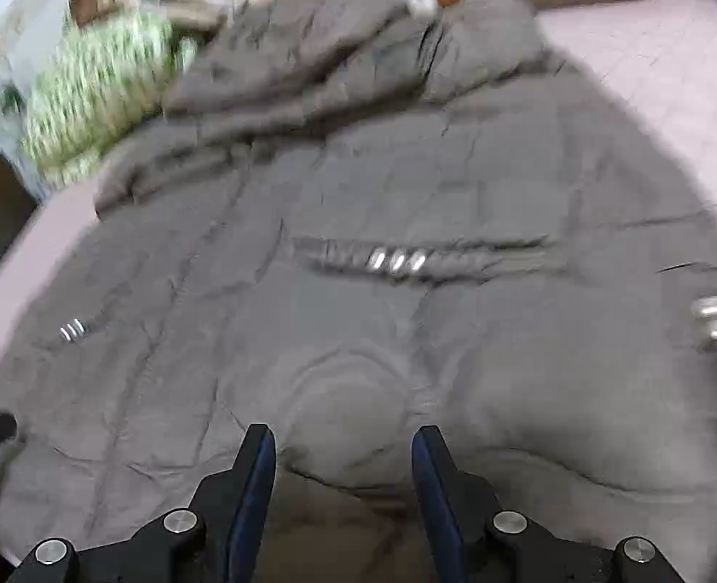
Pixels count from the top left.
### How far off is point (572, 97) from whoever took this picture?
216 mm.

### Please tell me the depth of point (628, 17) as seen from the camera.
388 mm.

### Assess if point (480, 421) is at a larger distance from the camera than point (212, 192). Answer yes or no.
No.

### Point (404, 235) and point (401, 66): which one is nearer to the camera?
Point (404, 235).

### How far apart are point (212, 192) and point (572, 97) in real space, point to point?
266 mm.

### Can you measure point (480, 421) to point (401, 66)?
260 mm.

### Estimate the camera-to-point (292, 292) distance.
199 mm.

